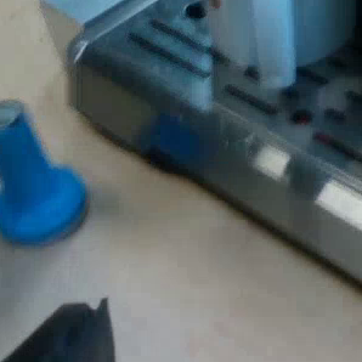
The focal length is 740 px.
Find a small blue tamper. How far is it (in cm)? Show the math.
Pixel: (29, 186)
Edge pixels: (20, 101), (45, 242)
Size in pixels = √((45 - 20)² + (242 - 101)²) = 143 px
Actual size ≈ 7.5 cm
Distance = focal length × actual size / size in pixels = 740 × 7.5 / 143 = 38.8 cm
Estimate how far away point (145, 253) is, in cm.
38.1
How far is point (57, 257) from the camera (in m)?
0.386
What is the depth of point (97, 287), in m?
0.369
